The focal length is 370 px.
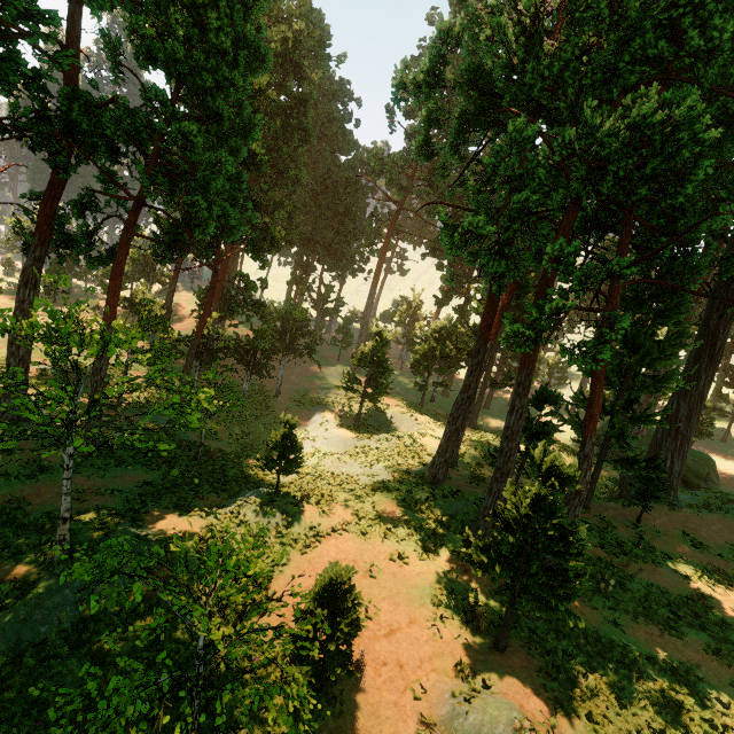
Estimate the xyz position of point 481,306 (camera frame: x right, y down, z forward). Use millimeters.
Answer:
(9775, -5158, 31438)

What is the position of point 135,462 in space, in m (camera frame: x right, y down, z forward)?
(-11.13, 4.61, 17.67)

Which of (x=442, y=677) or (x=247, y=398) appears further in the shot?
(x=247, y=398)

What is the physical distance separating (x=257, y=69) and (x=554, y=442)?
2210 centimetres

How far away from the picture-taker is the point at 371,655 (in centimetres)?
1011

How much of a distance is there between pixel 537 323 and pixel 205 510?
14.3 meters

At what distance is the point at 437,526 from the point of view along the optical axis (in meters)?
15.9

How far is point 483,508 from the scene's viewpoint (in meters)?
15.4

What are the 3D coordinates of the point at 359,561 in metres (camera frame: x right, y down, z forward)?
(-0.27, 7.02, 13.26)

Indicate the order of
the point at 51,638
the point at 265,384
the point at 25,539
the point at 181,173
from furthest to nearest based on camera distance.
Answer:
the point at 265,384 > the point at 181,173 > the point at 25,539 > the point at 51,638

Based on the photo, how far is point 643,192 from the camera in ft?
37.6

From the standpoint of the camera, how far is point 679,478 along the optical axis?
21.8 m

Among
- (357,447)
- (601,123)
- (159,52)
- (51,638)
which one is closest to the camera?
(51,638)

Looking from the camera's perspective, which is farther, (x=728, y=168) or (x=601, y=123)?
(x=728, y=168)

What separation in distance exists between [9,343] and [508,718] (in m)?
24.5

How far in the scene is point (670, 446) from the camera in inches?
853

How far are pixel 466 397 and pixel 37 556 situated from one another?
54.5 ft

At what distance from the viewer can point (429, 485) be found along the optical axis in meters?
18.3

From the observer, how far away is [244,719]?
8148 mm

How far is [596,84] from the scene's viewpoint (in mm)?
13555

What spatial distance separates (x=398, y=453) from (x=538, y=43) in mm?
20799

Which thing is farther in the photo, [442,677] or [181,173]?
[181,173]

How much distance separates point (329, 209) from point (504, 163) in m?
38.7
